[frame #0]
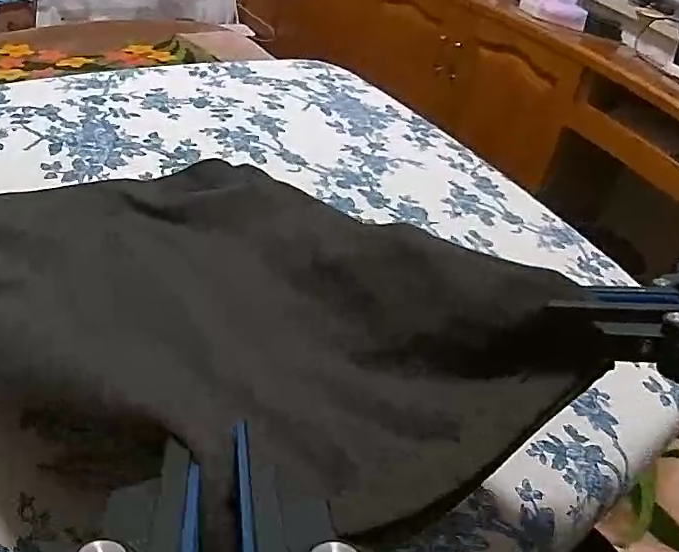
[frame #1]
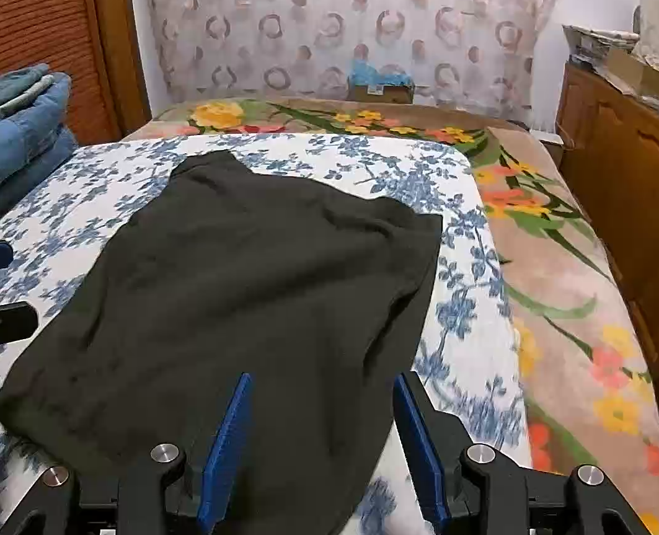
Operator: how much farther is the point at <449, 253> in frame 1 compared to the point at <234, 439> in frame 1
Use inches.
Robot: 6
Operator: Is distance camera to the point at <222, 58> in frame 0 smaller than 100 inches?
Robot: yes
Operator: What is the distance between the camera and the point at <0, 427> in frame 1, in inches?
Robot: 5
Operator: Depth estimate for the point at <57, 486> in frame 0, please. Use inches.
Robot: 7
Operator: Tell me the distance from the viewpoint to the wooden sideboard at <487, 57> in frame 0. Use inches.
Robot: 53
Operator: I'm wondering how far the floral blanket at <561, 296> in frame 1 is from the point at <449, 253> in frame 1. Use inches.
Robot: 17
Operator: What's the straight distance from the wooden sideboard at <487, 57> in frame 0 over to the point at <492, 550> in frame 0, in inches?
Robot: 52
